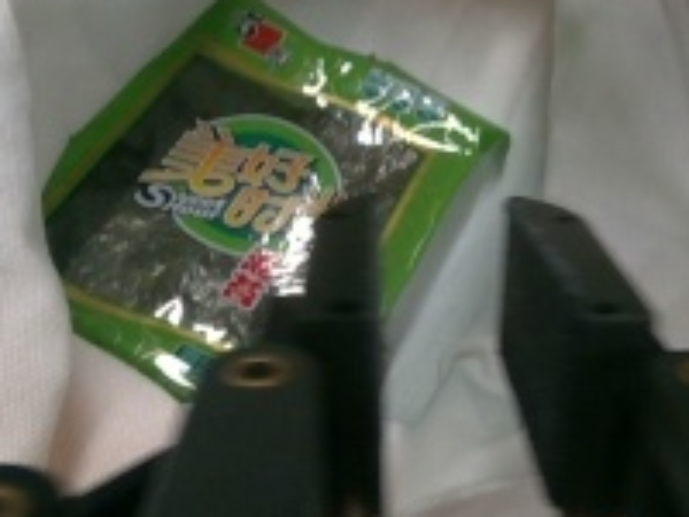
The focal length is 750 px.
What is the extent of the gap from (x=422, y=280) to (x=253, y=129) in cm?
6.9

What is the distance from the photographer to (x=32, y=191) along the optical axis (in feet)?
0.483

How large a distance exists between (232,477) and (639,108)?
19.2cm

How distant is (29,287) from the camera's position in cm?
14.0

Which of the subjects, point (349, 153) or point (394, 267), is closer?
point (394, 267)

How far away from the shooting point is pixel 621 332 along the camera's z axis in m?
0.079

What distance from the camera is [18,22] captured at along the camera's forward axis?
0.167 meters

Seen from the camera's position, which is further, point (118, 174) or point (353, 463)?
point (118, 174)

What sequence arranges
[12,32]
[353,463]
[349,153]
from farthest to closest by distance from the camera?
[349,153] → [12,32] → [353,463]

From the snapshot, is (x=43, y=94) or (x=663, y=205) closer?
(x=43, y=94)

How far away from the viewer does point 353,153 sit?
0.754ft

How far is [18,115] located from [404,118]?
12.0 centimetres

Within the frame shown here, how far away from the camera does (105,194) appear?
21.0 centimetres

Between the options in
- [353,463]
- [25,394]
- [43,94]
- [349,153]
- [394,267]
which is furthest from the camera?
[349,153]

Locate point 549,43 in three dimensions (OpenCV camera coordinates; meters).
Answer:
(0.080, -0.084, 0.289)

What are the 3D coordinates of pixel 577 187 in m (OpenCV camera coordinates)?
(0.072, -0.022, 0.226)

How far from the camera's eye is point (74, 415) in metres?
0.143

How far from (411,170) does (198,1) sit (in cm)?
8.4

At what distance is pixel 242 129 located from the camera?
0.230m

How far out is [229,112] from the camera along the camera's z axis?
233 mm

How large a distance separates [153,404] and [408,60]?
0.173 m

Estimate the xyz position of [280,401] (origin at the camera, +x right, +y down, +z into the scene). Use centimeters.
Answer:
(-0.6, 1.3, 7.0)
